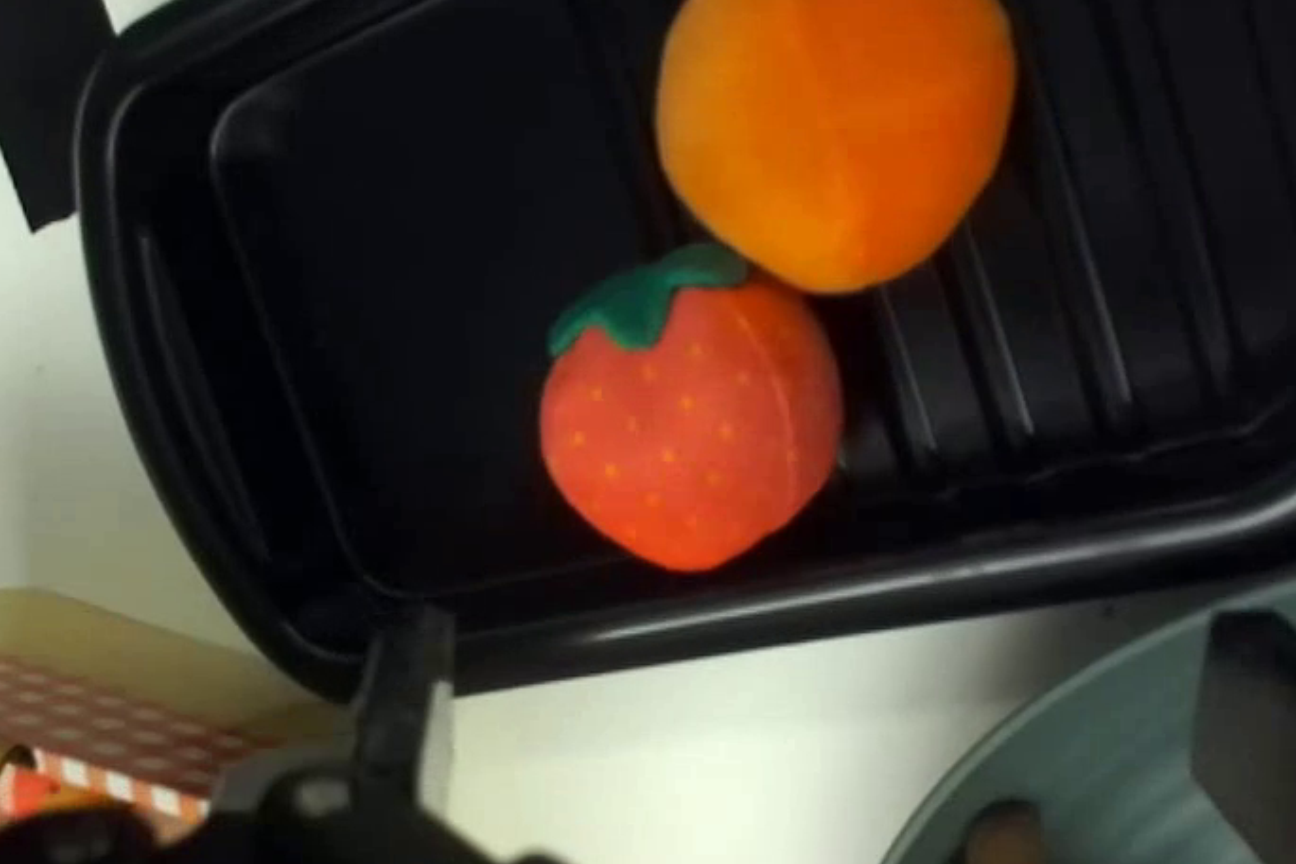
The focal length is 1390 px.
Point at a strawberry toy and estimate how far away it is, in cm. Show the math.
Location: (691, 388)
Endpoints: (563, 491), (818, 321)
Apparent span = sqrt((818 - 563)^2 + (491 - 321)^2) = 306 px
Real span ≈ 5.0 cm
Distance from the camera = focal length * real span / apparent span = 1390 * 5.0 / 306 = 22.7 cm
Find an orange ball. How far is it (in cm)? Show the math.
Location: (835, 101)
Endpoints: (657, 113), (1009, 113)
Apparent span = 1009 - 657 = 352 px
Real span ≈ 5.2 cm
Distance from the camera = focal length * real span / apparent span = 1390 * 5.2 / 352 = 20.5 cm
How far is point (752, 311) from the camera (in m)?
0.22
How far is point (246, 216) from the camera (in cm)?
30.9
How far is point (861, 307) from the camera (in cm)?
24.5
